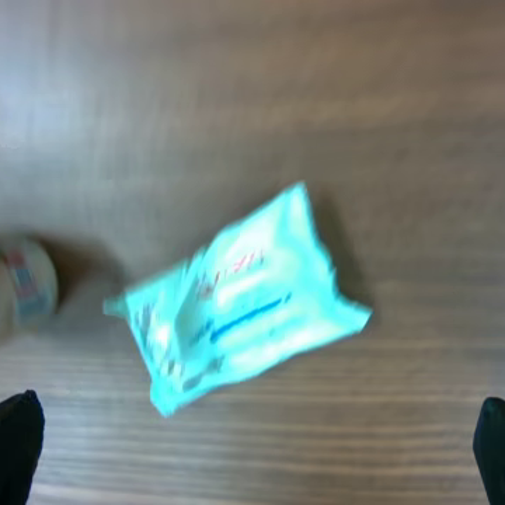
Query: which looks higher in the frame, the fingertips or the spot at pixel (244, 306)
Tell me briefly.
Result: The spot at pixel (244, 306) is higher in the frame.
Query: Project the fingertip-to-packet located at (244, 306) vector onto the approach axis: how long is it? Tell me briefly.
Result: 13 centimeters in the pointing direction.
